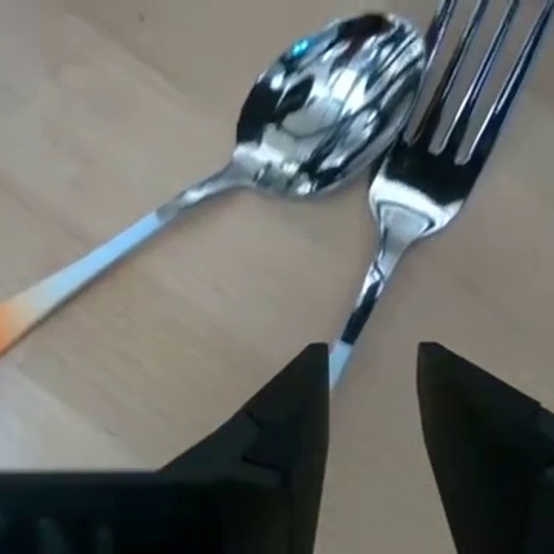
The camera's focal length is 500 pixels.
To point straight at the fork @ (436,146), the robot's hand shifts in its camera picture up.
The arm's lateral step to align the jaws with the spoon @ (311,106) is 0.015 metres left.
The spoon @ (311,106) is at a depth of 0.110 metres.
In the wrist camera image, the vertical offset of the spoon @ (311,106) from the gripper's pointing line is 0.052 metres up.
